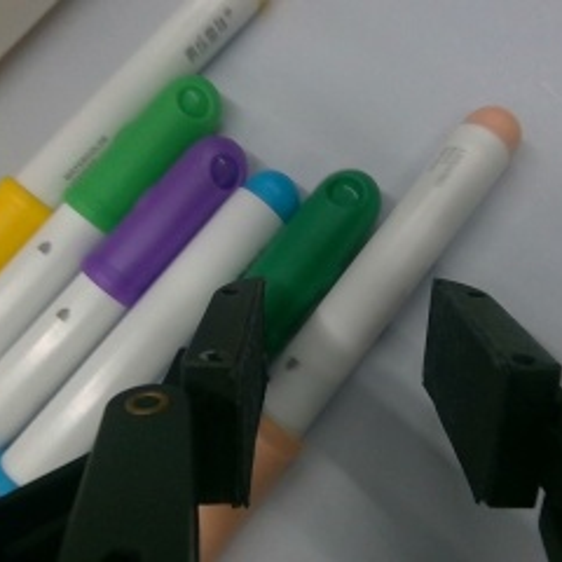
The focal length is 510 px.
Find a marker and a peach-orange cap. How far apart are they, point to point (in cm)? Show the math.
Marker: at (324, 354), depth ≈ 10.9 cm
Peach-orange cap: at (492, 115), depth ≈ 11.9 cm
Difference across the image ≈ 6.8 cm
Depth difference = 11.9 − 10.9 = 1.0 cm
Total distance = √(difference across the image² + depth difference²) = √(6.8² + 1.0²) = 6.9 cm
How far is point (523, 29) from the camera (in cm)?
14.0
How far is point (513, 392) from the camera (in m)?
0.068
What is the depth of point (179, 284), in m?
0.117
